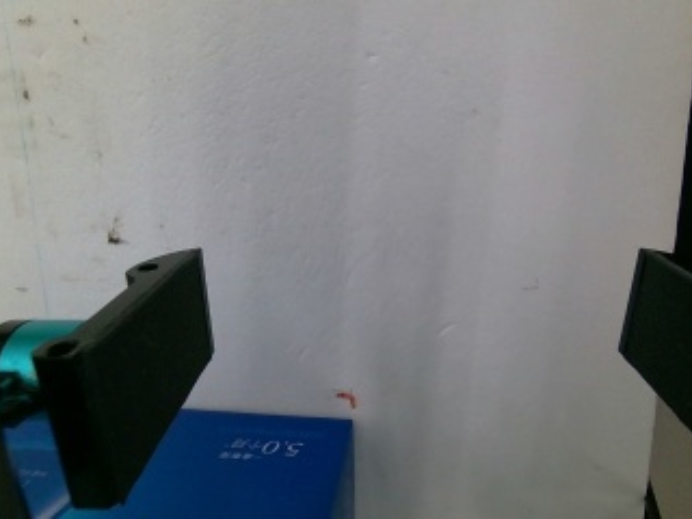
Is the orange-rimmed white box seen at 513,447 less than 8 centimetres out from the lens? I can't answer that: there isn't an orange-rimmed white box in the photo.
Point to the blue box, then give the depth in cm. 243,468, 19.5 centimetres
